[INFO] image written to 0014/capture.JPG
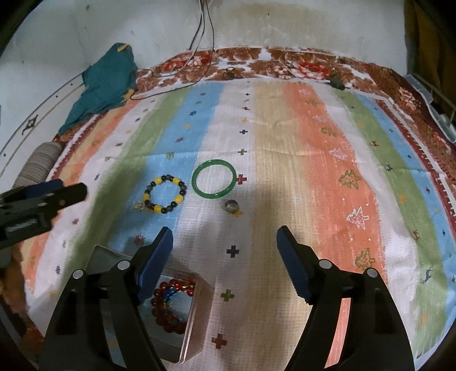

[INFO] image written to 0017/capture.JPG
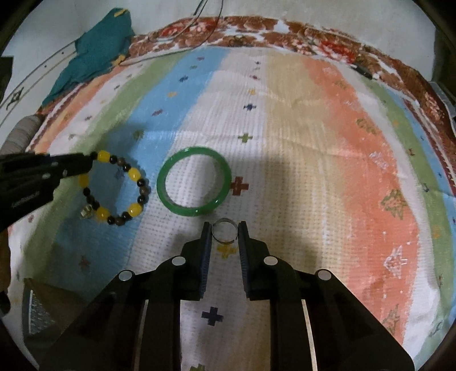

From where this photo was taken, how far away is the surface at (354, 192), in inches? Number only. 5.8
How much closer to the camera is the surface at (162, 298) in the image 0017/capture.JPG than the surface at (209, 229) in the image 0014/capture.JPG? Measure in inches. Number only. 6.9
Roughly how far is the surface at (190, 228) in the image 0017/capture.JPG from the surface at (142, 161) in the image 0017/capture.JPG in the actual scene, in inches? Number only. 4.1
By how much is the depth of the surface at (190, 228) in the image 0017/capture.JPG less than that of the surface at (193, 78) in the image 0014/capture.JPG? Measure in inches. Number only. 19.0
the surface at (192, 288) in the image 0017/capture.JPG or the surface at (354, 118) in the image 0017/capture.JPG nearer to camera surface at (192, 288) in the image 0017/capture.JPG
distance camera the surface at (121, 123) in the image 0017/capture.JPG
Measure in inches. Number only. 9.2
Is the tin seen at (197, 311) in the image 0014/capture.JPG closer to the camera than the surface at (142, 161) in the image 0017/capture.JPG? yes
